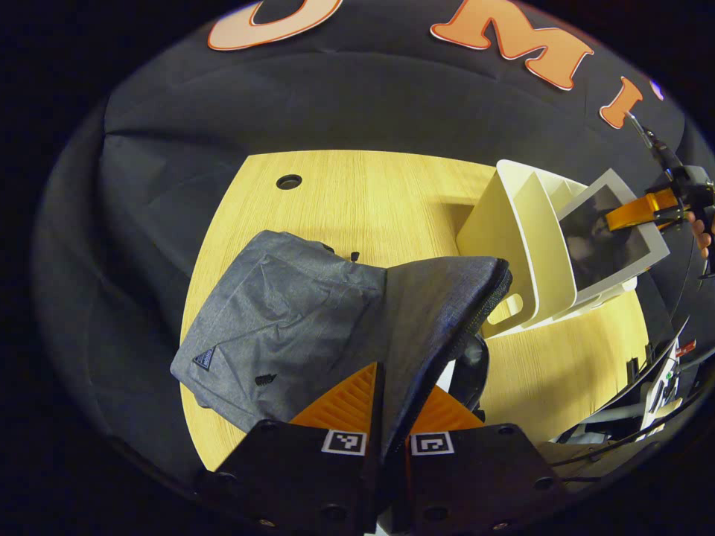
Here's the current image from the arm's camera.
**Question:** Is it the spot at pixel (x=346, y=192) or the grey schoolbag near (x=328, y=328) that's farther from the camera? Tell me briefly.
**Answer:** Farther: the spot at pixel (x=346, y=192)

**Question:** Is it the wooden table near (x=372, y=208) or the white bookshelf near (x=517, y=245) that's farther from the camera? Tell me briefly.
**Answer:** Farther: the wooden table

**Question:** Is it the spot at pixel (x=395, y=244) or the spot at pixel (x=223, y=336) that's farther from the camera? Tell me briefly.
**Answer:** Farther: the spot at pixel (x=395, y=244)

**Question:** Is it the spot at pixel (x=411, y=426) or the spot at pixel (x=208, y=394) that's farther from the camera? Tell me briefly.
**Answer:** Farther: the spot at pixel (x=208, y=394)

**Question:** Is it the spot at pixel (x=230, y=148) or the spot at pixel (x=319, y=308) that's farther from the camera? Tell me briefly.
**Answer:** Farther: the spot at pixel (x=230, y=148)

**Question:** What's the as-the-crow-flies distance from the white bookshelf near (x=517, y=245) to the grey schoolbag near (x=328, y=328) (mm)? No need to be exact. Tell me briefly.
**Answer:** 266 mm

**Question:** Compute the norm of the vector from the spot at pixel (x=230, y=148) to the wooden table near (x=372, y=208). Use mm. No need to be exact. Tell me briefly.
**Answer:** That's roughly 426 mm.

